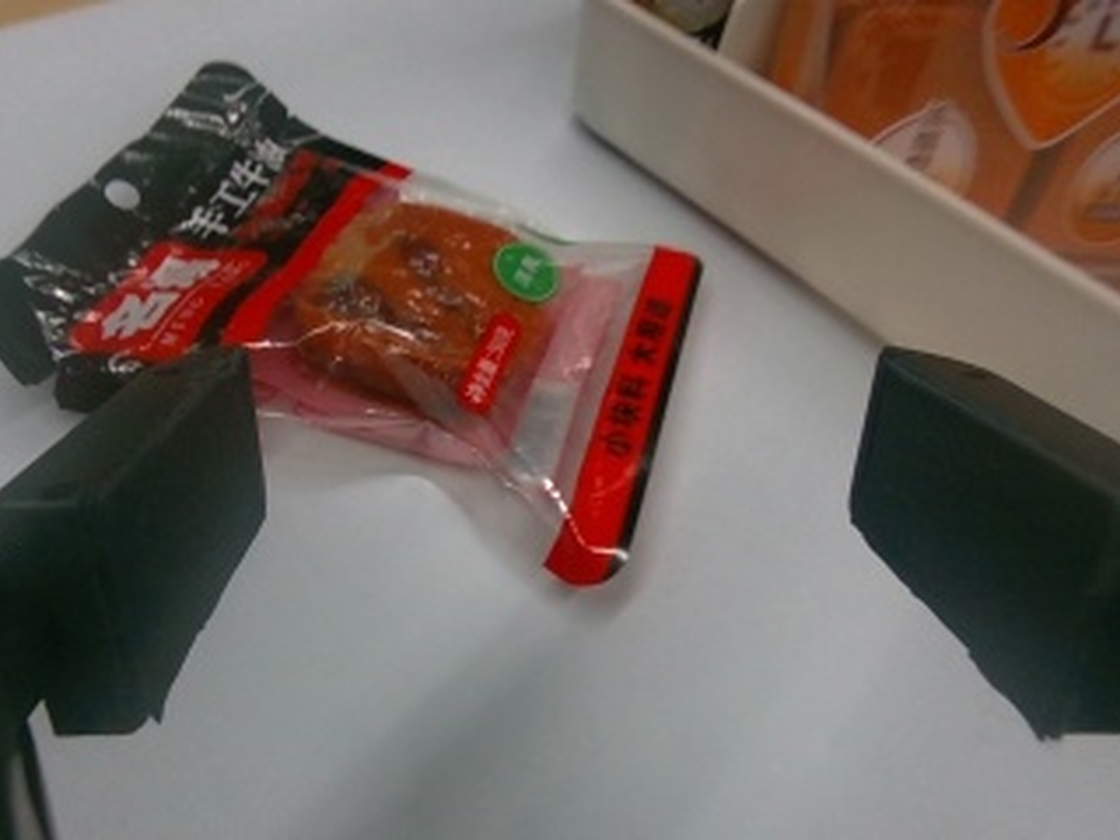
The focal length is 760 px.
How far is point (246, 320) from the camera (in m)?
0.163
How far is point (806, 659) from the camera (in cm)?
15.7
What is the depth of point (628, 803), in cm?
13.6
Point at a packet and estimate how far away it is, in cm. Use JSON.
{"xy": [463, 341], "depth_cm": 17.0}
